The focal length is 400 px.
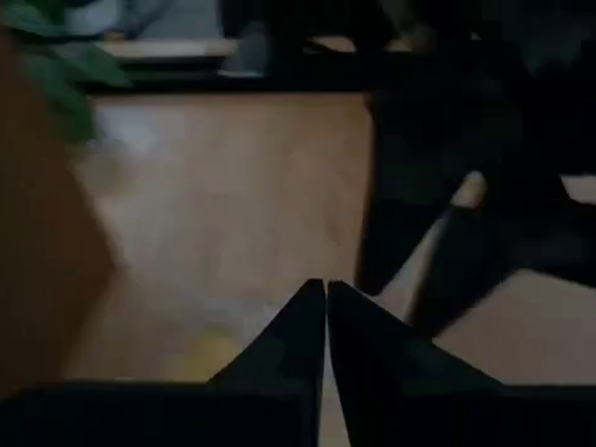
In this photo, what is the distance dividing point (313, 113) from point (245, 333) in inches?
11.40

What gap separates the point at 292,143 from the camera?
0.417m

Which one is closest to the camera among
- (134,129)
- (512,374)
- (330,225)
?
(512,374)

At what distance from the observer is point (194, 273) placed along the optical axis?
29.2 cm

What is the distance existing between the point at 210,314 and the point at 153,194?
0.150m

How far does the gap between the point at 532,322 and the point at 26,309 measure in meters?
0.291

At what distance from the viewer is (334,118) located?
0.450 meters

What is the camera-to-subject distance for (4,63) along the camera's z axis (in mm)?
182

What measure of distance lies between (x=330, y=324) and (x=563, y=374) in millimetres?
203

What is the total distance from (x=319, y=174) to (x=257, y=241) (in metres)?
0.100

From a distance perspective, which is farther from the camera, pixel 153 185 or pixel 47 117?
pixel 153 185

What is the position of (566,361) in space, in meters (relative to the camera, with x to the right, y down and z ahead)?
(0.154, 0.079, 0.231)

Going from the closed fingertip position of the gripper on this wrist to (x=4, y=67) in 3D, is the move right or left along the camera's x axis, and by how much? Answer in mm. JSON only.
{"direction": "left", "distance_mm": 144}

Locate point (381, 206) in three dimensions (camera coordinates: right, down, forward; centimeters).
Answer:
(3.3, -0.7, 16.0)

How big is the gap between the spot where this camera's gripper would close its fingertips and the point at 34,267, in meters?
0.176

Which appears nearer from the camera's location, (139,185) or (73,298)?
(73,298)

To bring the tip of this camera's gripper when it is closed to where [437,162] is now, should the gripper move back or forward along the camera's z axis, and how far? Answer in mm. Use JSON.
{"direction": "forward", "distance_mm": 48}

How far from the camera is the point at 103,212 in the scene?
0.344 metres

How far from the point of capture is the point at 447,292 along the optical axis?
177 millimetres

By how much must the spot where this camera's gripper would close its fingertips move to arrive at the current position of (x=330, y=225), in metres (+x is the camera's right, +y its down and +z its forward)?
(0.019, -0.019, 0.217)

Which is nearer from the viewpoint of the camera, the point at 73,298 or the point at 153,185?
the point at 73,298

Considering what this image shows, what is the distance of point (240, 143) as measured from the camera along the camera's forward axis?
421 millimetres

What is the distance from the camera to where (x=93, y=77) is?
1.283 ft

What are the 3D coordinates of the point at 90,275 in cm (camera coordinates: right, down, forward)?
(-13.6, 3.4, 25.8)

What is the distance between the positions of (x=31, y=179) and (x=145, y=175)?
7.21 inches

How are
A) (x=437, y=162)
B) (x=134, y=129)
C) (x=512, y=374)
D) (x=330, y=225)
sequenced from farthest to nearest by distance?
1. (x=134, y=129)
2. (x=330, y=225)
3. (x=512, y=374)
4. (x=437, y=162)

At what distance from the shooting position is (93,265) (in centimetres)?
26.0
